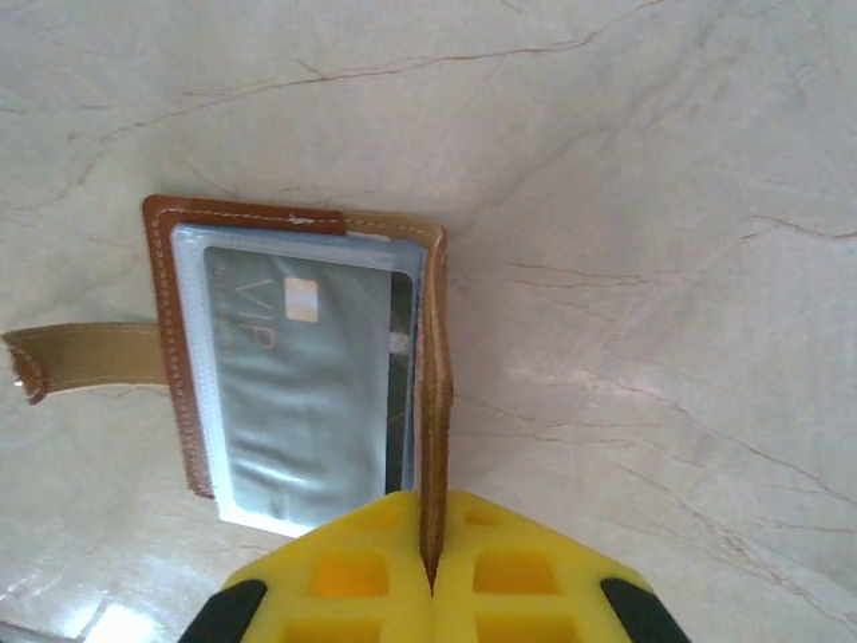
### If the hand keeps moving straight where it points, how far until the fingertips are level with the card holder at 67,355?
approximately 2.7 inches

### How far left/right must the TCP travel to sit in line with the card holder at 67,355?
left 4.3 inches

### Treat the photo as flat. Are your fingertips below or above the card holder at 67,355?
below

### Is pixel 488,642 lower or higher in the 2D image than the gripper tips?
lower

